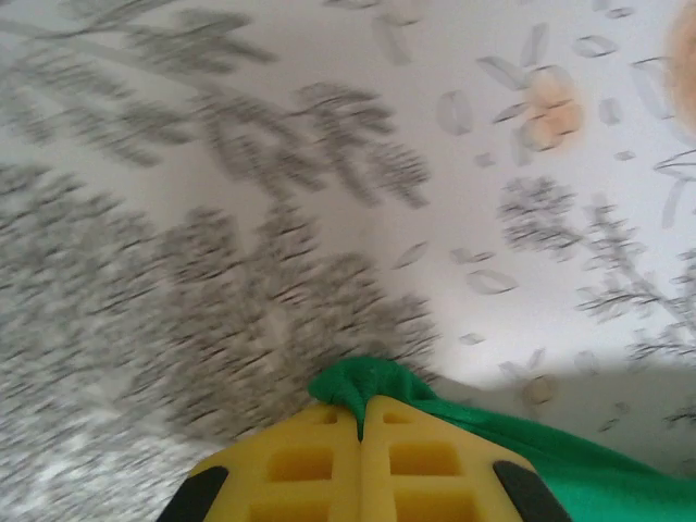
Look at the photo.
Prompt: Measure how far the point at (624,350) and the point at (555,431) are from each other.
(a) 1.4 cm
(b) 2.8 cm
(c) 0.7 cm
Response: b

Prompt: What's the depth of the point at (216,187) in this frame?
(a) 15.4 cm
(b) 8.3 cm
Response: b

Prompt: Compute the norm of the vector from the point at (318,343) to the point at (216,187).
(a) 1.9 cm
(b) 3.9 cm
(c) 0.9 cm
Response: b

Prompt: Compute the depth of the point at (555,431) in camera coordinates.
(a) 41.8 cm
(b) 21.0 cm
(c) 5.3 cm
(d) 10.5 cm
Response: d

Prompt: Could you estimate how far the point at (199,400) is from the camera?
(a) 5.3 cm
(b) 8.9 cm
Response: b

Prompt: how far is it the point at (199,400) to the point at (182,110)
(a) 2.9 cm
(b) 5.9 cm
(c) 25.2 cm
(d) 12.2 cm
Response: b

